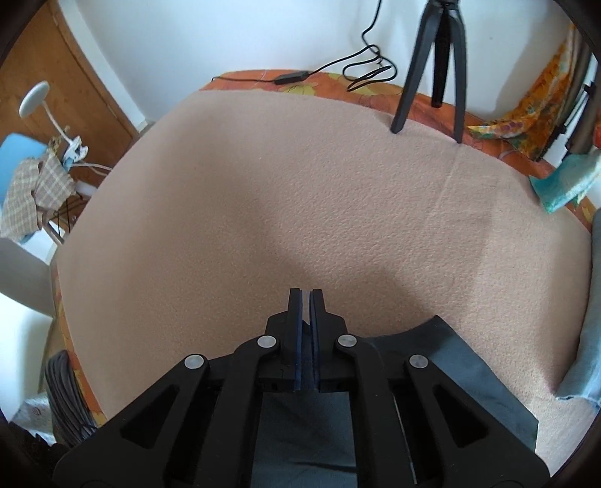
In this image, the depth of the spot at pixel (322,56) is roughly 0.29 m.
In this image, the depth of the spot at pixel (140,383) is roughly 0.14 m.
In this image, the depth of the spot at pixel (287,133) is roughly 0.24 m.
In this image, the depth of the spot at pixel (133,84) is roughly 0.73 m.
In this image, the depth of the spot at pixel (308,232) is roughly 0.18 m.
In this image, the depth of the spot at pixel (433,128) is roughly 0.21 m.
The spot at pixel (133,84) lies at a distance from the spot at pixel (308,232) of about 1.26 m.
